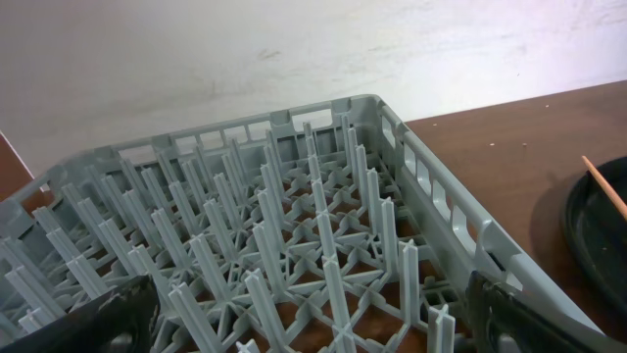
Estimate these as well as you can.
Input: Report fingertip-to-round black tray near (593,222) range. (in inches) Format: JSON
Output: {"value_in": 13.7}
